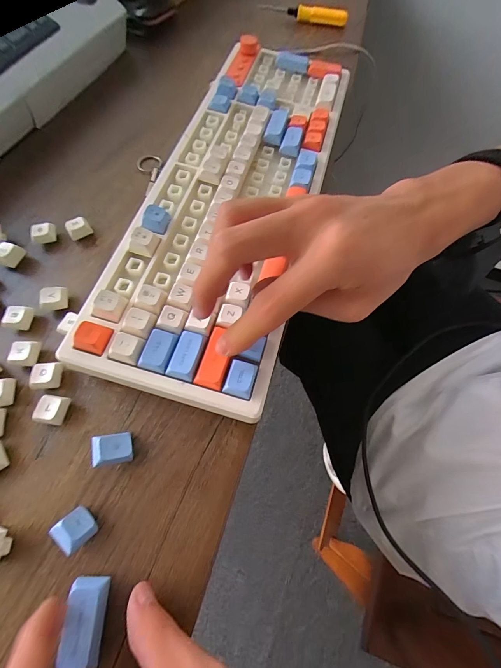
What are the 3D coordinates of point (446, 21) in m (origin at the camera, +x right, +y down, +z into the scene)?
(0.278, -0.442, 0.436)

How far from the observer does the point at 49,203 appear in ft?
0.939

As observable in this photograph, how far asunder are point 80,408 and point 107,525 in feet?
0.249

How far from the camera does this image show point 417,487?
0.334m

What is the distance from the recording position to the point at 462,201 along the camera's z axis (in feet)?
0.633

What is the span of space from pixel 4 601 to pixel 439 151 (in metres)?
0.877

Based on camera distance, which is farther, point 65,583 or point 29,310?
point 29,310

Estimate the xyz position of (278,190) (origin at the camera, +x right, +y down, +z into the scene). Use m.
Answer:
(0.025, -0.129, 0.276)

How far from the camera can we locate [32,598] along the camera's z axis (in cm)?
16.8

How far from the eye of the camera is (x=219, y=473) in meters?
0.197

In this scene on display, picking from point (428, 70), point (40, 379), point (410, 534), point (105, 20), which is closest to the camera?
point (40, 379)

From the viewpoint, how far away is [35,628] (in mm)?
136

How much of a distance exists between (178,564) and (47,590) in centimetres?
7.2

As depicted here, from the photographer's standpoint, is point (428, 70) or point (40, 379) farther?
point (428, 70)

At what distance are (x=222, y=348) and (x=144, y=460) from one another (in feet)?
0.297

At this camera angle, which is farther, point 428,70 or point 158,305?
point 428,70

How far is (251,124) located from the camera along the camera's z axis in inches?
11.52

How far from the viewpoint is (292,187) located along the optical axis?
0.267 meters

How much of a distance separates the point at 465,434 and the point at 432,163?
598mm

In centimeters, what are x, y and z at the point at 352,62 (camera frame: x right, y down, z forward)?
(14.3, -38.3, 43.4)

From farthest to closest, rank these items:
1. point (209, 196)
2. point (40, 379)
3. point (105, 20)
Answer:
1. point (105, 20)
2. point (209, 196)
3. point (40, 379)

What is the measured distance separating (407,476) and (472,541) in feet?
0.239

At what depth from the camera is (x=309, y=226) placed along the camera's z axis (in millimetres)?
150
